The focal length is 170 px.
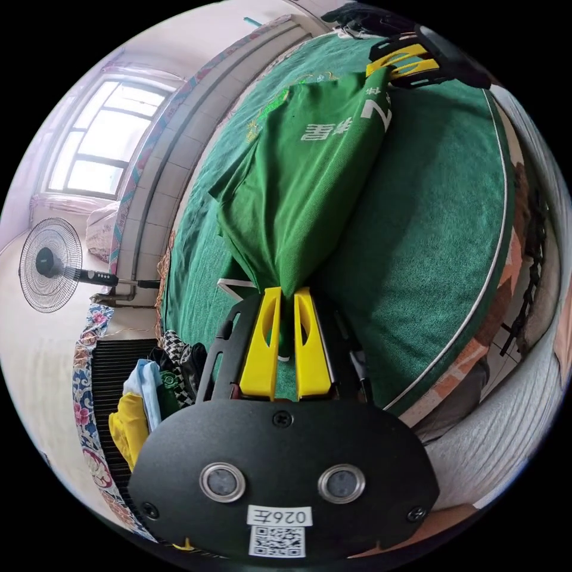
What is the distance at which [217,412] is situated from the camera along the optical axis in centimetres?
4.7

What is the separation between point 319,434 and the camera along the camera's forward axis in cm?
4.2

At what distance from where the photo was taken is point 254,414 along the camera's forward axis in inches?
1.86

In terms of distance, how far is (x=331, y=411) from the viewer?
4.8 cm

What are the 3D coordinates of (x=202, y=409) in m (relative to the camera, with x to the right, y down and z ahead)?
(-0.031, 0.042, 0.047)

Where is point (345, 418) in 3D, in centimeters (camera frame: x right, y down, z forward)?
(2.0, 4.3, 4.6)

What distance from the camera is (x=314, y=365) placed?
0.071 meters

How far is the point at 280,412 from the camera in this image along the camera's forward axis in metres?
0.049

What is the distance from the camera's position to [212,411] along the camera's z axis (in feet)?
0.154

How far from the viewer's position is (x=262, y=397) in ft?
0.200

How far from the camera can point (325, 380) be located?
6.6cm
